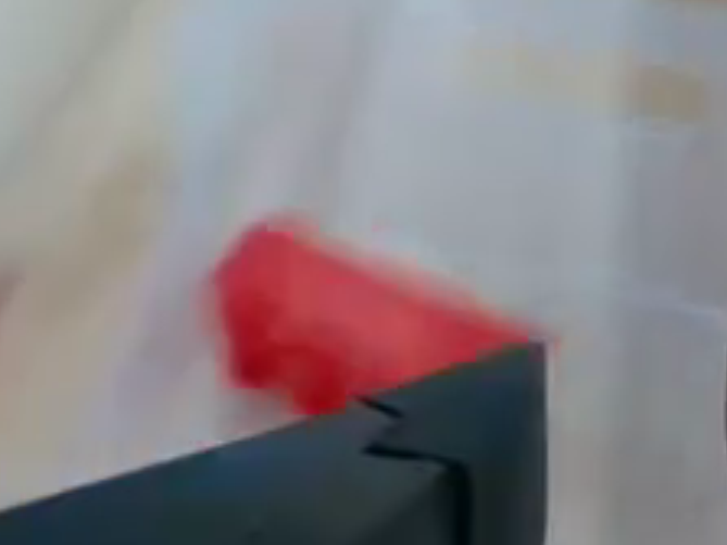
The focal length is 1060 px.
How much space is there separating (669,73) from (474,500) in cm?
24.6

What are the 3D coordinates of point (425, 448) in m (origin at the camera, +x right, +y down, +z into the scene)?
(0.005, 0.012, 0.076)

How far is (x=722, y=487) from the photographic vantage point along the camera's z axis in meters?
0.222

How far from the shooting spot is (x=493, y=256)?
0.256 meters

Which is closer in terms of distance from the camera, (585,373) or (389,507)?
(389,507)

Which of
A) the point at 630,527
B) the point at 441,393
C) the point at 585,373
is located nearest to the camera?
the point at 441,393

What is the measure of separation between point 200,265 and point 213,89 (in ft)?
0.183

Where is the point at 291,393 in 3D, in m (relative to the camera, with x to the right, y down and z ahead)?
(-0.014, 0.025, 0.225)

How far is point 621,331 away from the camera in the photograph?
0.802ft

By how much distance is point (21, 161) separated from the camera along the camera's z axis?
0.271m

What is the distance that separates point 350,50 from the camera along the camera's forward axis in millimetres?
295

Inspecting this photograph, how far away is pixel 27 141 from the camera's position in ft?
0.903

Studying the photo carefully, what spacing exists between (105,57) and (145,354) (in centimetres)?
9.3

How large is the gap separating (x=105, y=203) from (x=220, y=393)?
0.059m

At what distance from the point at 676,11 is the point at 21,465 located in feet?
0.706

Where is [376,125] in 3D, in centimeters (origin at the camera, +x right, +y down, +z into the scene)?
(0.4, -3.9, 28.0)

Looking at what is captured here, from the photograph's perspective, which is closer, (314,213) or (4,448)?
(4,448)

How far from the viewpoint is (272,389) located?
232 millimetres

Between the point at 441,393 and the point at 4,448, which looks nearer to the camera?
the point at 441,393

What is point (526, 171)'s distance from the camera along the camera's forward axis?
0.271 meters

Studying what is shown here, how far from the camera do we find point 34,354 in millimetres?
241

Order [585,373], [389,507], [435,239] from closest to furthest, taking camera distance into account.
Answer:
[389,507] → [585,373] → [435,239]

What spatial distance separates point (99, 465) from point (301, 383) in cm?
4.4
